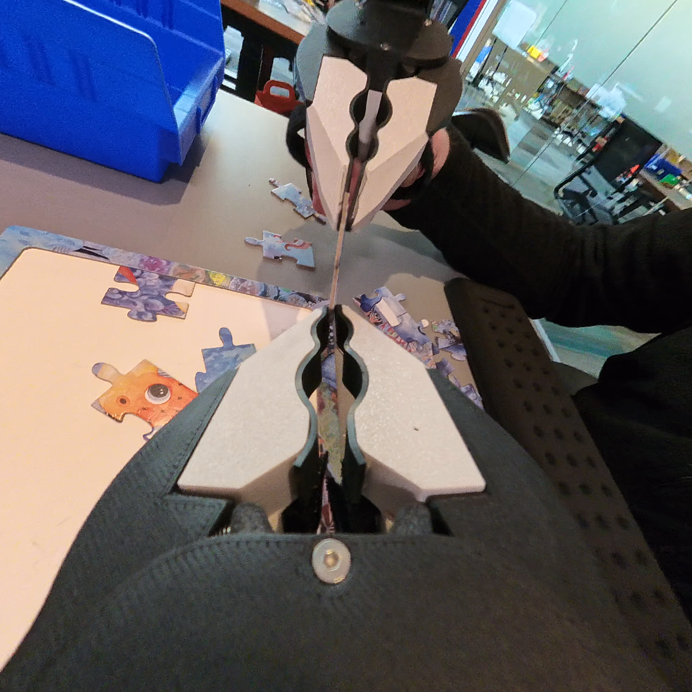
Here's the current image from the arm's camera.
Q1. Am I right that the blue bin at <80, 67> is closer to the camera than the surface at <352, 229>, or not? Reply YES or NO.
A1. NO.

Q2. Say which is nearer to the lens: the surface at <672, 425> or the puzzle tray at <19, 372>.
A2. The puzzle tray at <19, 372>.

Q3. Looking at this photo, is the surface at <376, 166> or the black perforated chair at <528, 372> farther from where the picture was taken?
A3. The black perforated chair at <528, 372>.

Q4. Range to the surface at <637, 73> in cm?
A4. About 254.7 cm.

Q5. I'd like the distance from the camera to the surface at <416, 417>. In cm, please.
A5. About 8.0 cm.

